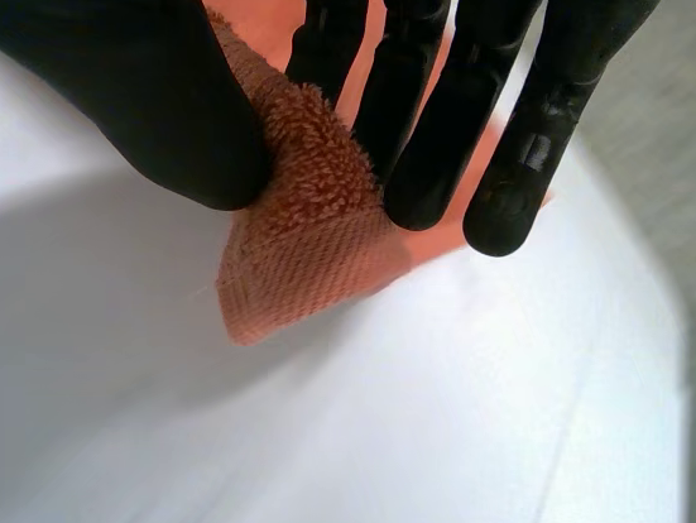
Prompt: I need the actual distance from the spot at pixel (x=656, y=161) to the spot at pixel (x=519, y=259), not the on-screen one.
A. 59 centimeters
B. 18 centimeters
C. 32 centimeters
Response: C.

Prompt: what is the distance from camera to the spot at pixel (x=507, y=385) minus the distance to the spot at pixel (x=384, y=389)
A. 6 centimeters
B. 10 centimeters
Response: A.

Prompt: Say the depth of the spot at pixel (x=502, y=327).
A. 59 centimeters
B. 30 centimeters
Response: B.

